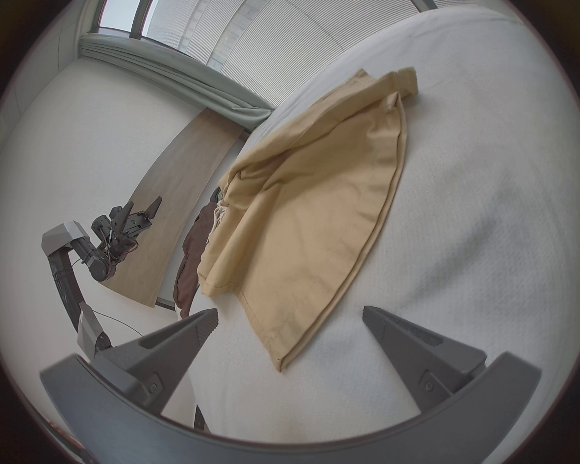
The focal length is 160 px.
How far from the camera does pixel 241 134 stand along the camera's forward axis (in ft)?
3.89

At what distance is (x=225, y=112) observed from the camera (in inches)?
38.12

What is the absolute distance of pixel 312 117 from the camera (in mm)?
128

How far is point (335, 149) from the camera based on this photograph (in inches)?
5.27

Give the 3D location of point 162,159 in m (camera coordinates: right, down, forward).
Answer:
(-0.830, -0.483, 0.797)

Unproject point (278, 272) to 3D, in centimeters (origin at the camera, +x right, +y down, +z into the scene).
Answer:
(-0.9, 3.7, 14.4)

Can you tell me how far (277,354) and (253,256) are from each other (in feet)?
0.39

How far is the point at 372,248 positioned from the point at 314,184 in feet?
0.31

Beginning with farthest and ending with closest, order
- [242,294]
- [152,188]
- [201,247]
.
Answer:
[152,188] → [201,247] → [242,294]

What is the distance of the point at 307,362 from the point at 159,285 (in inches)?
38.26

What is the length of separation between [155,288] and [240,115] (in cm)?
130.0

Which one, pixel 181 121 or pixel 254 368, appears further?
pixel 181 121

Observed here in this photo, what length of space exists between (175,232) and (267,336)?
37.11 inches

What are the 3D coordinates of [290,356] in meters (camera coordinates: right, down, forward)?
(0.002, 0.089, 0.094)

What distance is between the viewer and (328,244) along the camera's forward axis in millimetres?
114

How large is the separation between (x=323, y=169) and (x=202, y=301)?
350 millimetres

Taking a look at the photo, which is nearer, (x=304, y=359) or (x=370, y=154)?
(x=304, y=359)

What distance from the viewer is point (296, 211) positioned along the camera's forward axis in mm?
166

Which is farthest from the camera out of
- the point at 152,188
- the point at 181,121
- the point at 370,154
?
the point at 181,121

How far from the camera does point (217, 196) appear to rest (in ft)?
1.69

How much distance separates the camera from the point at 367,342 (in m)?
0.07

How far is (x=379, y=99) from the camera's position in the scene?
98mm

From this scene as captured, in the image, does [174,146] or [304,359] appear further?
[174,146]
